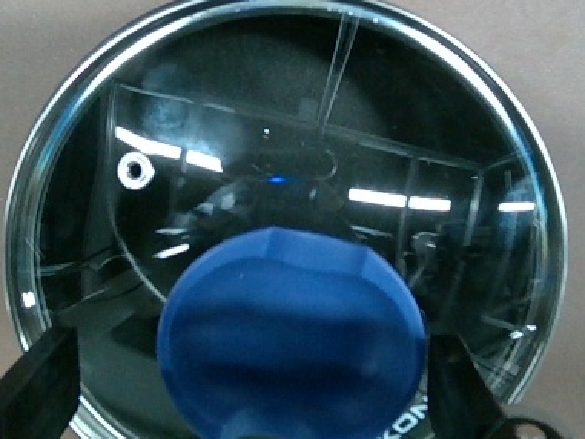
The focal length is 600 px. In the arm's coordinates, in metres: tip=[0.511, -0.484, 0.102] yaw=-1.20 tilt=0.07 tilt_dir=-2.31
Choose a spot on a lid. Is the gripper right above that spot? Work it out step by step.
Lid: pixel (292, 108)
Going straight down, the gripper lands at: (254, 366)
Gap right in the image: about 0.014 m
Gap up in the image: about 0.066 m
Image right, in the arm's axes = (cos(yaw), sin(yaw)) = (cos(-1.20), sin(-1.20)) = (0.362, -0.932)
Image up, in the arm's axes = (-sin(yaw), cos(yaw)) = (0.932, 0.362)
Move = gap right * image right + gap up * image up = 0.014 * (0.362, -0.932) + 0.066 * (0.932, 0.362) = (0.067, 0.011) m
Target = tip + move = (0.511, -0.484) + (0.067, 0.011) = (0.578, -0.473) m
Distance to move = sqrt(0.067^2 + 0.011^2) = 0.068 m
Lined up (within 0.02 m)? 0.068 >= 0.02, so no
